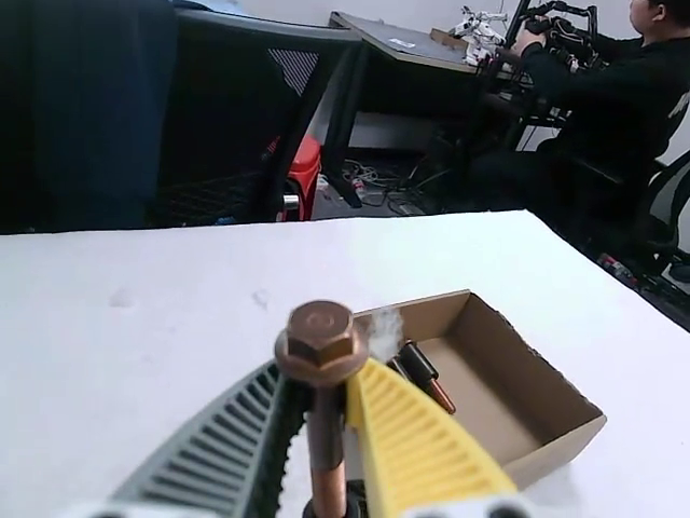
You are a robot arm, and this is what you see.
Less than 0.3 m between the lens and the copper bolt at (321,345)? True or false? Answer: true
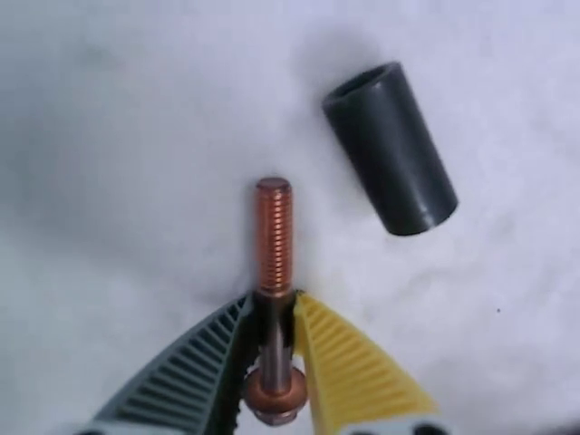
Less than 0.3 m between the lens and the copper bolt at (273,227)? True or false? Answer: true
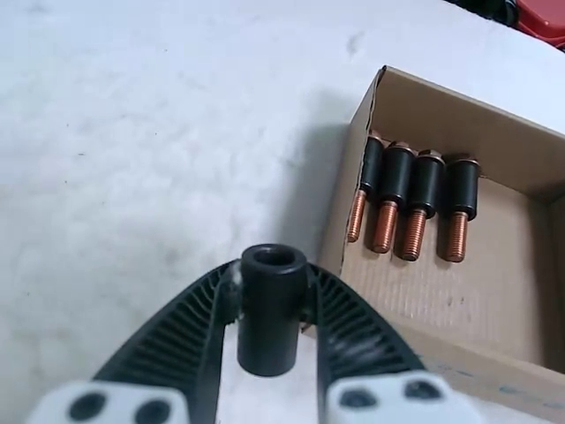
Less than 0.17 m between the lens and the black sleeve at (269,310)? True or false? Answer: true
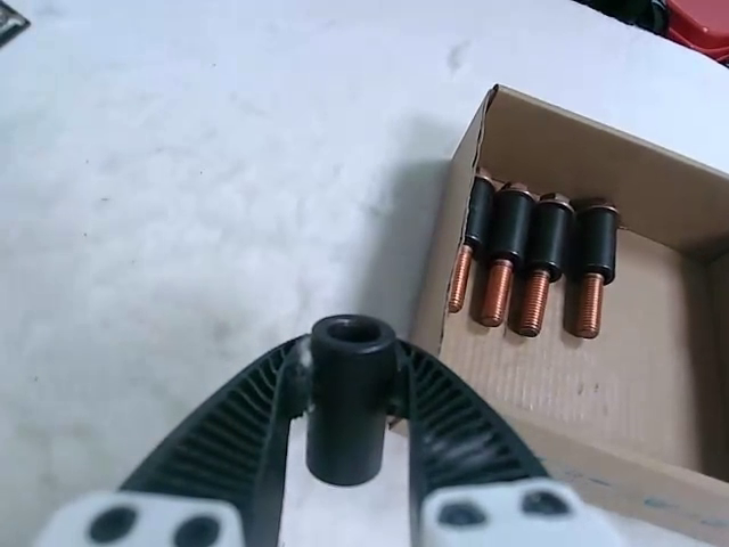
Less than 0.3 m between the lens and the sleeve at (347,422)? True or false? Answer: true
